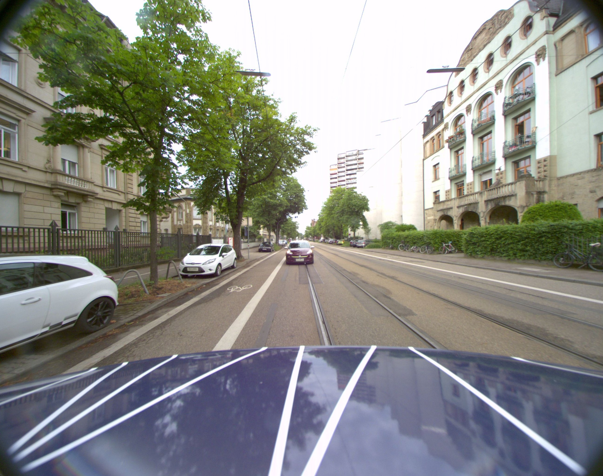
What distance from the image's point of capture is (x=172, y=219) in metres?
34.3

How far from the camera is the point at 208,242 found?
2021cm

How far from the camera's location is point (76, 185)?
1353 cm

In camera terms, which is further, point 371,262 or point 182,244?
point 182,244

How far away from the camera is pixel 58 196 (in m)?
12.5

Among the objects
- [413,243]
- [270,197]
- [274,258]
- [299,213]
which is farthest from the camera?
[299,213]

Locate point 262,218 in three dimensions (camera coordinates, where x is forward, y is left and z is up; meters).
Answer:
(31.39, 6.00, 3.31)

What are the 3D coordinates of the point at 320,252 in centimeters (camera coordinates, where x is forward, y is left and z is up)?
(2368, -199, -141)

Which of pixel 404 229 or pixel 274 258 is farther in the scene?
pixel 404 229

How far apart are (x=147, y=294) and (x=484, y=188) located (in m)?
26.5

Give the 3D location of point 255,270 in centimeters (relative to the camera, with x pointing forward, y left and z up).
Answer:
(1186, 262, -169)

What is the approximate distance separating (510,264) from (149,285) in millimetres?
16628

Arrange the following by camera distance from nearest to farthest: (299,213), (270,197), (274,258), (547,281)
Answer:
(547,281) → (274,258) → (270,197) → (299,213)

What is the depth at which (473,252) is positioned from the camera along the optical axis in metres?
13.9

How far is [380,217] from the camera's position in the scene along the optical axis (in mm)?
49266

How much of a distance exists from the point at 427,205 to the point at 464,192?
655 centimetres

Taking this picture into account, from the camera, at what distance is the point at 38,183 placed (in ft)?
38.6

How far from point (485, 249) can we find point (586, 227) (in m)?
4.24

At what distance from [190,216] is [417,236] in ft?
100

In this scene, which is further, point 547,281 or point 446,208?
point 446,208

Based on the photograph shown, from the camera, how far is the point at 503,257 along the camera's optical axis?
11.8 meters

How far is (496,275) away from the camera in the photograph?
9.16m

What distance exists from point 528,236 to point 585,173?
7.46m
